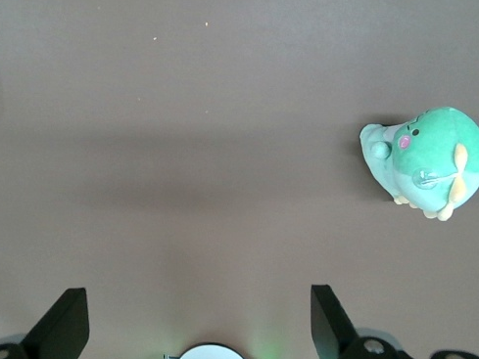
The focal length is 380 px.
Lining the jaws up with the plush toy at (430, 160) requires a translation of 24.5 centimetres to the right and 2.3 centimetres up.
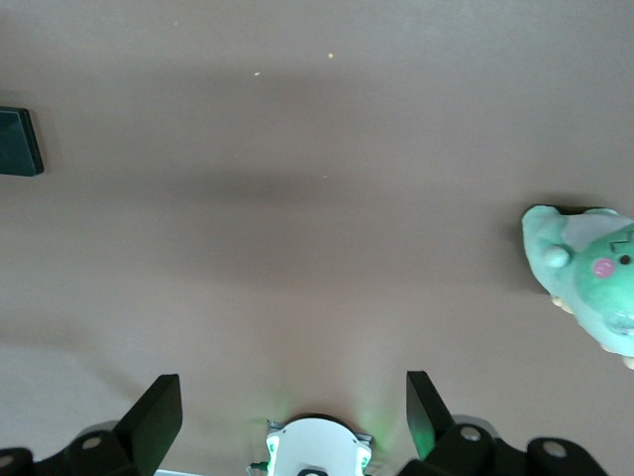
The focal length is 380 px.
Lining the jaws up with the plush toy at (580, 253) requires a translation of 26.0 centimetres to the right and 2.4 centimetres up.
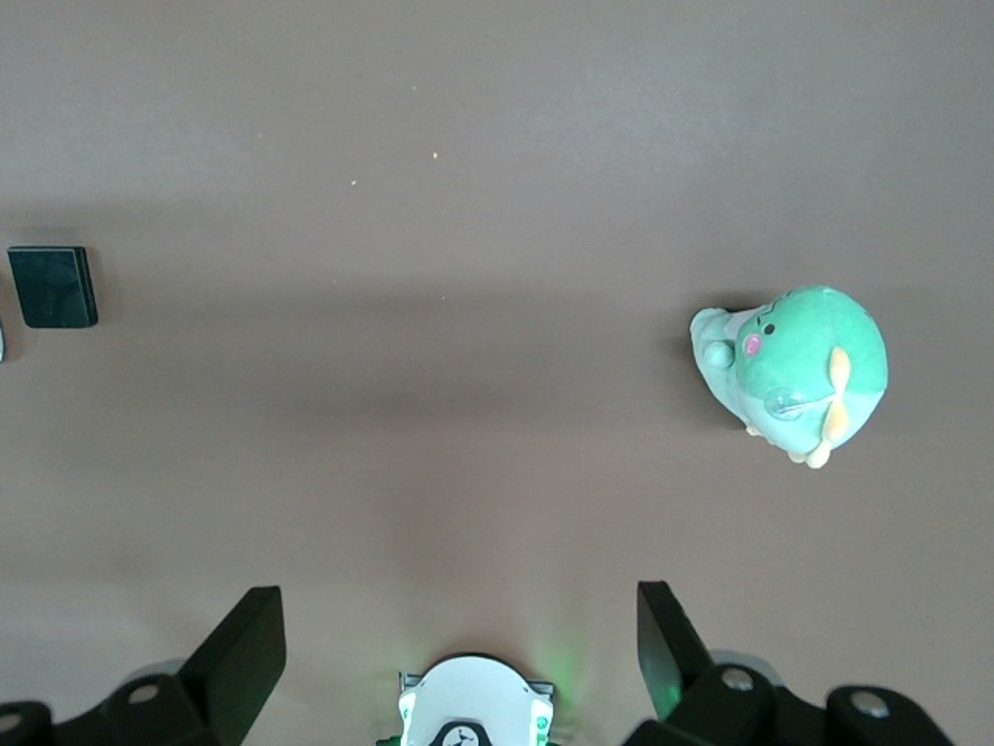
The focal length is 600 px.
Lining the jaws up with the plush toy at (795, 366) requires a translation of 21.8 centimetres to the right and 3.7 centimetres up.
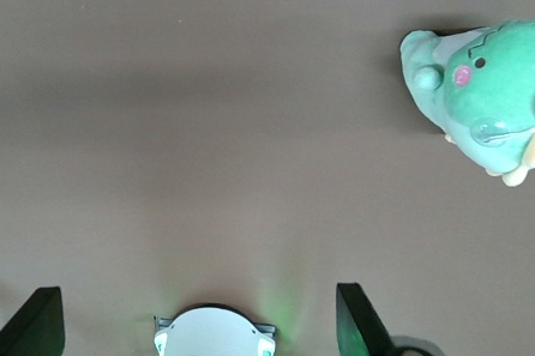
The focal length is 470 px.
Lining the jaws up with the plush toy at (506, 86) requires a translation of 21.8 centimetres to the right and 6.6 centimetres up.
